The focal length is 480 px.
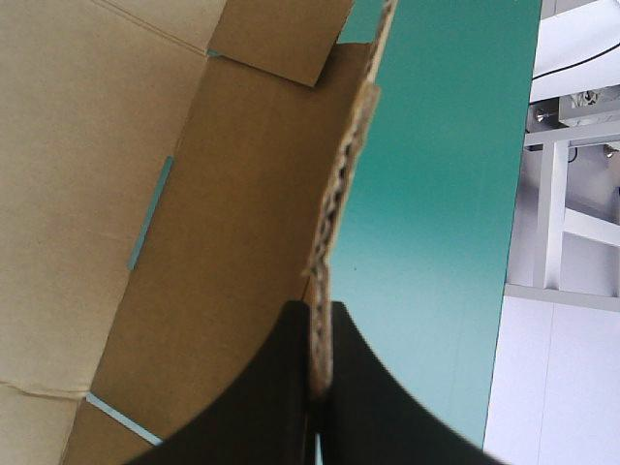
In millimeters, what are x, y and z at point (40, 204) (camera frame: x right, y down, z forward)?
(-123, -2, 221)

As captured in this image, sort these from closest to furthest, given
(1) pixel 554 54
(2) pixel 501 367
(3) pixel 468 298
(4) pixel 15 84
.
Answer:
(4) pixel 15 84
(3) pixel 468 298
(1) pixel 554 54
(2) pixel 501 367

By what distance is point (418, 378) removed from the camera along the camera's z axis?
1.237 feet

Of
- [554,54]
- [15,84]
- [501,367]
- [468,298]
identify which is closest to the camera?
[15,84]

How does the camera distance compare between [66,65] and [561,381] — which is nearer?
[66,65]

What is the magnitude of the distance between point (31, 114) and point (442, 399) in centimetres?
35.4

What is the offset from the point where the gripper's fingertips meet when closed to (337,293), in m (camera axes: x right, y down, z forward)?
(0.019, 0.025, 0.206)

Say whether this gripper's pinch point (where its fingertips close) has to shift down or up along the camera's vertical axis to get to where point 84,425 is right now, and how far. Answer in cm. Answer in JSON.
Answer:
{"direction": "down", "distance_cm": 7.2}

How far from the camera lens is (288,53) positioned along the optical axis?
229 millimetres

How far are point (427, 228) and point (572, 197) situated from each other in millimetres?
1564

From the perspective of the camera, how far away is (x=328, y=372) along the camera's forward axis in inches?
3.40

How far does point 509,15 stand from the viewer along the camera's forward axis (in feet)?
1.454

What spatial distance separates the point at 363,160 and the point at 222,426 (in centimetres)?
28.6

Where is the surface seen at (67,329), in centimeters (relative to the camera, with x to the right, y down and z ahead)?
(-11.4, 5.7, 22.9)

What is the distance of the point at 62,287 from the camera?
0.227m

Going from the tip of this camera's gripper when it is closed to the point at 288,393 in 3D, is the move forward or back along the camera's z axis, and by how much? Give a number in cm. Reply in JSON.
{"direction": "back", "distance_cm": 4.4}

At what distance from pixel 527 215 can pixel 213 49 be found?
1.494m

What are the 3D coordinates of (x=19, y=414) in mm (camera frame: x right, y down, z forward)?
(-130, 92, 218)

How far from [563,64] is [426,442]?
1.187m

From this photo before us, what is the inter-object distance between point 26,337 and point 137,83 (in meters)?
0.131

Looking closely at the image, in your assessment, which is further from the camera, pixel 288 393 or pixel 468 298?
pixel 468 298

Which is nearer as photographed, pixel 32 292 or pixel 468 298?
pixel 32 292

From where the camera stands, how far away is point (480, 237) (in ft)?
1.386

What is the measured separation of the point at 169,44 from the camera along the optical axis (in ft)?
0.834

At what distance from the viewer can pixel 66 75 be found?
0.227 meters

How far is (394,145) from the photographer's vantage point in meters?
0.359

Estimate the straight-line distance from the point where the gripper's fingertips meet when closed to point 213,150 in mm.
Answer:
143
